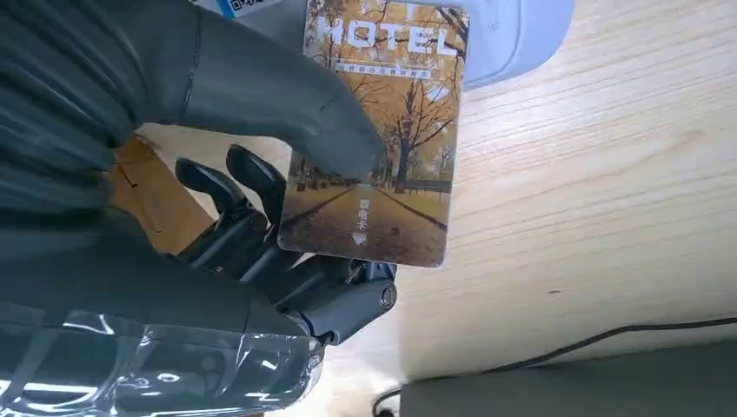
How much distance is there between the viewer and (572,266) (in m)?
0.253

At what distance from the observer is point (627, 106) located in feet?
0.570

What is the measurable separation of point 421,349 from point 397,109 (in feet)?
0.856

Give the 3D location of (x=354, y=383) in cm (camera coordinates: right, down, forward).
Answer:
(-1.5, 17.4, 37.7)

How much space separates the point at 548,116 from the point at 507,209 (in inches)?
2.35

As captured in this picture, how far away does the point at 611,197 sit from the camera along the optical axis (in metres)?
0.212

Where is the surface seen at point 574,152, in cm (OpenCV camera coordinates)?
(10.5, -3.0, 19.1)

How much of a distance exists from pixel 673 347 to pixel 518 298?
0.168 metres

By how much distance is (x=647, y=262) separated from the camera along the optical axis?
252mm

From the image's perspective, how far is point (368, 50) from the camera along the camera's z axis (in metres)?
0.124

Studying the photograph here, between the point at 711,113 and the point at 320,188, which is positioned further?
the point at 711,113

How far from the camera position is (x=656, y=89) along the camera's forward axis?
16.8cm

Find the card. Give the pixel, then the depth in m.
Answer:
(414, 156), 0.122 m

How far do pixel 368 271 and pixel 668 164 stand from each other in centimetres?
17.8

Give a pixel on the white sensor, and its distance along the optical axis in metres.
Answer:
(513, 36), 0.136 metres

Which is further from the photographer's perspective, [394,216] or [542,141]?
[542,141]

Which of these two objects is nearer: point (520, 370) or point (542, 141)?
point (542, 141)

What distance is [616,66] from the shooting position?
16.1 centimetres

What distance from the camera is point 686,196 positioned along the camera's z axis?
0.211 meters
